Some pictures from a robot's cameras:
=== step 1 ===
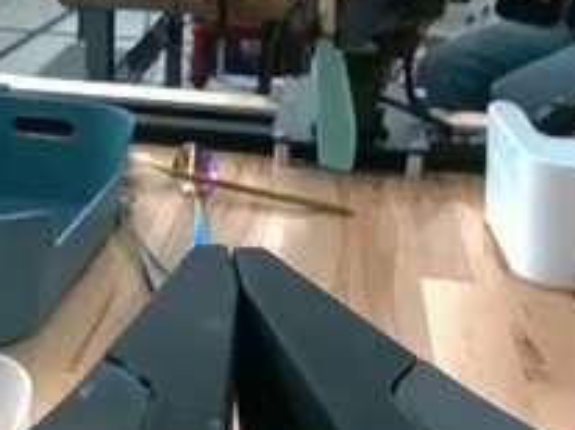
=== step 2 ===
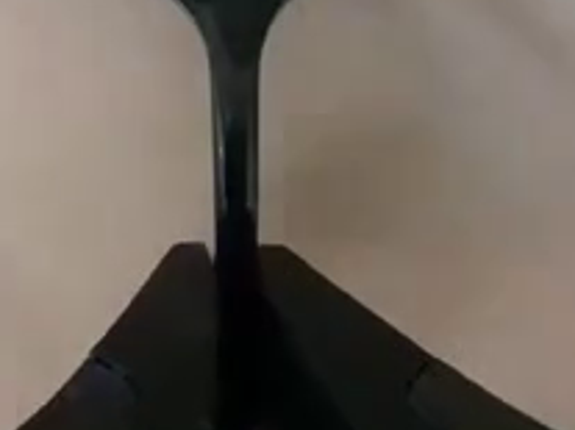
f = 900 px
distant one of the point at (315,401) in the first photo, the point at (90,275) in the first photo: the point at (90,275) in the first photo
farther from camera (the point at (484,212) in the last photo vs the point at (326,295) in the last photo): the point at (484,212) in the last photo
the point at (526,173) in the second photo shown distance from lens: 12.2 centimetres
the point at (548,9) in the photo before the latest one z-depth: 44.6 centimetres
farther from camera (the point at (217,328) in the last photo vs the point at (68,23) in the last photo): the point at (68,23) in the last photo
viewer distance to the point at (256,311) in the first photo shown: 8.8 centimetres
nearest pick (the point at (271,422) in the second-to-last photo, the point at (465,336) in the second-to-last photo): the point at (271,422) in the second-to-last photo
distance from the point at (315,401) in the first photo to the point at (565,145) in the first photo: 63.9 centimetres
